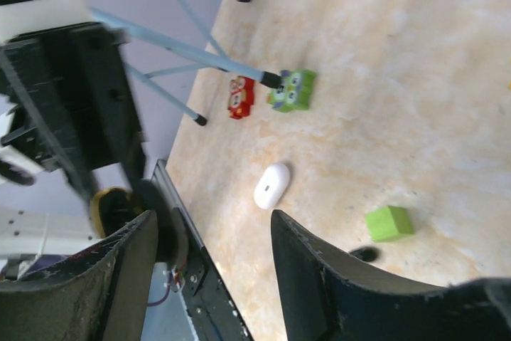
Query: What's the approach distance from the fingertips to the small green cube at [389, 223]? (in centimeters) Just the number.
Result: 5.2
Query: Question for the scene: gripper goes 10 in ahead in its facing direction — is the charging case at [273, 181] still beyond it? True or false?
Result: false
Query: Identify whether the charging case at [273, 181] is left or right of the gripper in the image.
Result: right
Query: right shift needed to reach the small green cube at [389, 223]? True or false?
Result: true
